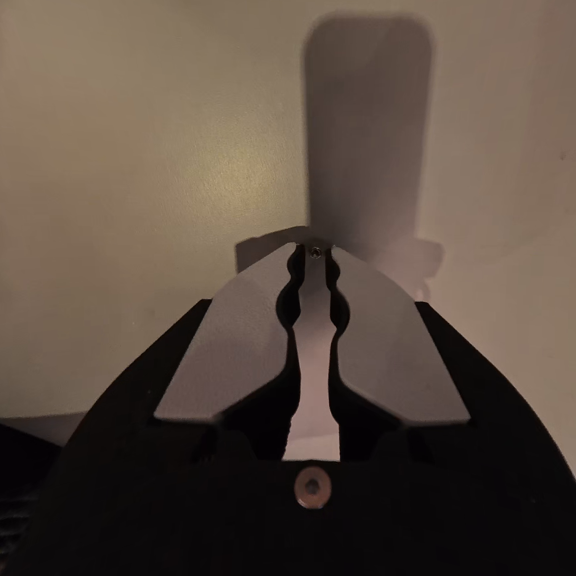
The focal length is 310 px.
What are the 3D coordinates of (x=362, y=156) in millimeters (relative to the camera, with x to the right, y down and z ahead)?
(32, -56, 124)

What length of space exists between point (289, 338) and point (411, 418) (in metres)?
0.034

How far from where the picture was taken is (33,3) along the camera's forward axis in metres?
0.108

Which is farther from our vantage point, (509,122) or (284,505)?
(509,122)

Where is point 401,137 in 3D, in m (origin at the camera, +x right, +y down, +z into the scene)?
(0.048, -0.063, 0.120)

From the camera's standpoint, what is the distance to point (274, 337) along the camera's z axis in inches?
3.23

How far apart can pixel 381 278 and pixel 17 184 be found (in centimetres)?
15.0

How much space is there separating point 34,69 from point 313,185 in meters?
0.109

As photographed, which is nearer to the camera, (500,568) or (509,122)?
(500,568)

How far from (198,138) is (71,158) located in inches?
2.02

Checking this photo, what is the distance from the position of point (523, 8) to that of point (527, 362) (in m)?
0.170

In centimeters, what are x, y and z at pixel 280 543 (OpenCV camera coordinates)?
(0.0, 3.5, 4.5)

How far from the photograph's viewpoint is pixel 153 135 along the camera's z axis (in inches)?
4.90

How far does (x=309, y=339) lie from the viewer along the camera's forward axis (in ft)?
0.543

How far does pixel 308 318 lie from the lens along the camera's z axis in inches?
6.29

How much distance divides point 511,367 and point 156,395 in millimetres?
190

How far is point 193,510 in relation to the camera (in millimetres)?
49

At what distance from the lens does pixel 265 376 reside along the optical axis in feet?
0.236

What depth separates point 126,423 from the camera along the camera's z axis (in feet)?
0.215

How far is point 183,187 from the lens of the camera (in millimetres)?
133
